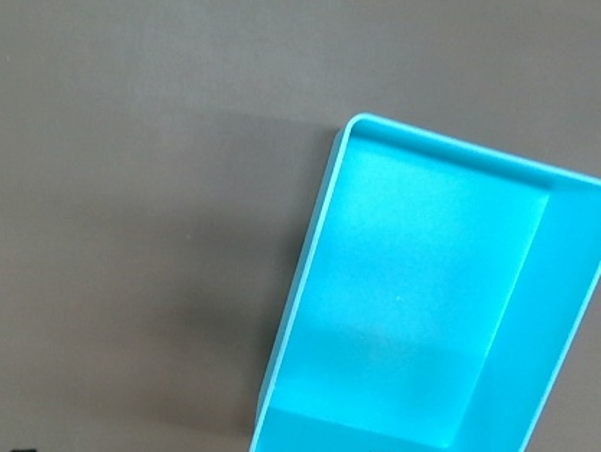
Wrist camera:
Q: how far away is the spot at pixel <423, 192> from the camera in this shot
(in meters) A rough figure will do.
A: 0.56
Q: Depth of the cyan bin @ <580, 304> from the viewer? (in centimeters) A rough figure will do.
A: 48
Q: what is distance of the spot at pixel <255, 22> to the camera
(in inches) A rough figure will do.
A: 20
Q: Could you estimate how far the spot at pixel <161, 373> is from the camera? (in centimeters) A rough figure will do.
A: 57
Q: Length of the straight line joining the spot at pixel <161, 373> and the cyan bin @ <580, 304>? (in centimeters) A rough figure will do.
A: 40
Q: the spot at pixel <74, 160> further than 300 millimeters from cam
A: Yes.
